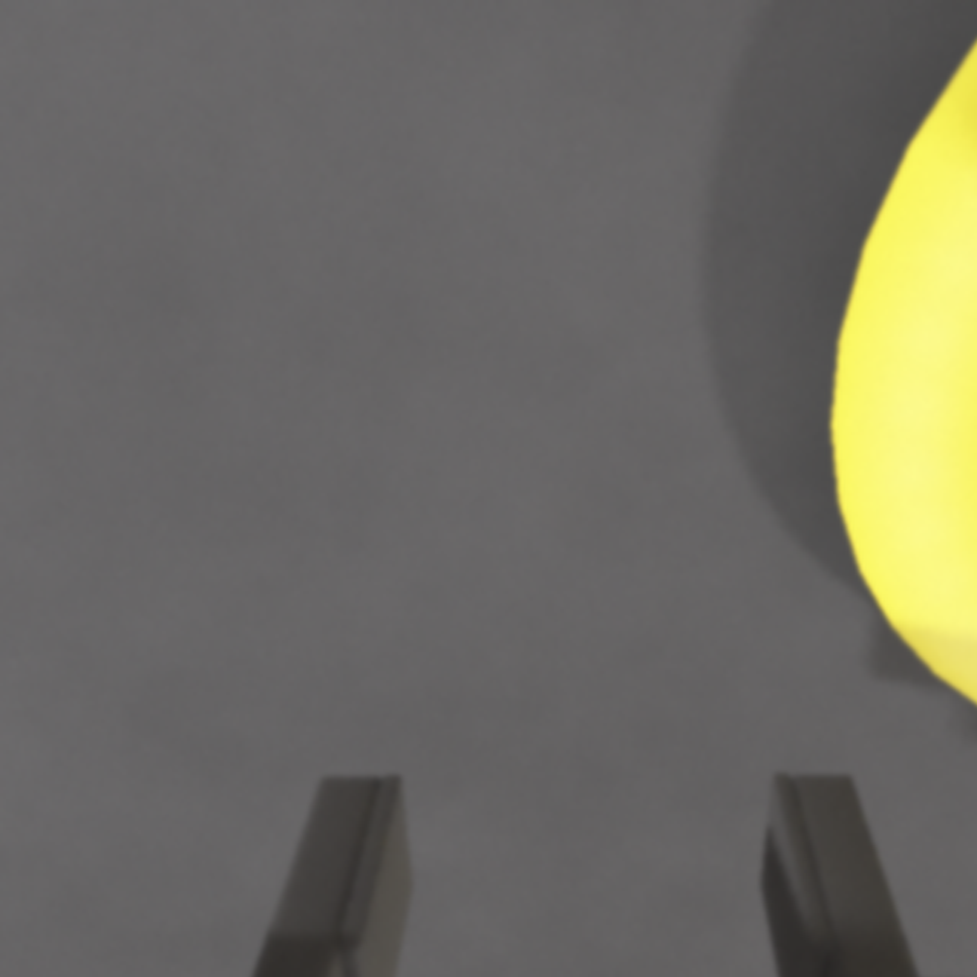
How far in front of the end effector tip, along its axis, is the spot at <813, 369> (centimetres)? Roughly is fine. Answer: About 8 centimetres.
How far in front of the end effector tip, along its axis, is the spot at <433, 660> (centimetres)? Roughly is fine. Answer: About 8 centimetres.
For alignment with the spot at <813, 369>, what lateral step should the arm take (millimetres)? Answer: It's 36 millimetres right.
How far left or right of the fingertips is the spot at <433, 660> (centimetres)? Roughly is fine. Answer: From here, 3 centimetres left.
